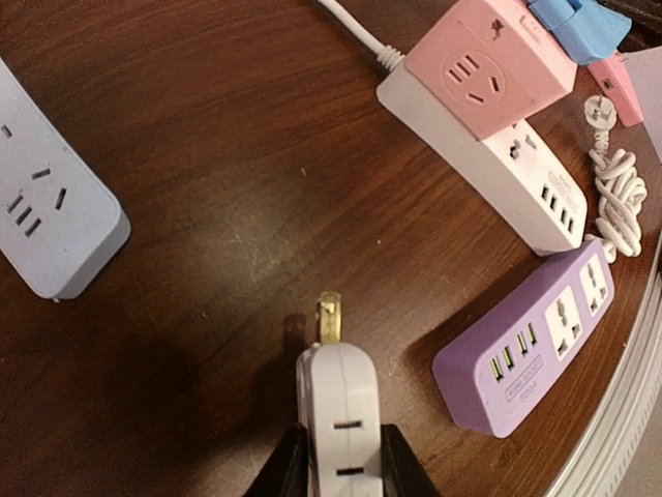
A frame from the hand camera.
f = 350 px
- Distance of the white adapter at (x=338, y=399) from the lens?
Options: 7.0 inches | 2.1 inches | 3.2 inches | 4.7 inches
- 3.2 inches
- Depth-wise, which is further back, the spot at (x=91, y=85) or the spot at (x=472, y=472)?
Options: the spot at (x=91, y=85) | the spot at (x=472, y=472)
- the spot at (x=472, y=472)
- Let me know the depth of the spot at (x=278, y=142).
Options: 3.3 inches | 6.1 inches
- 6.1 inches
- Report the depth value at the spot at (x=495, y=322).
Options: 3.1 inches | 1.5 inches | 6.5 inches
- 6.5 inches
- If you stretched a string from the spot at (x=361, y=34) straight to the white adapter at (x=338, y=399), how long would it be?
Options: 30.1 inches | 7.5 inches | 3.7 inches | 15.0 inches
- 7.5 inches
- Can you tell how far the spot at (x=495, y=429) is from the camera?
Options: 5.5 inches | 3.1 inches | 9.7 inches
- 5.5 inches
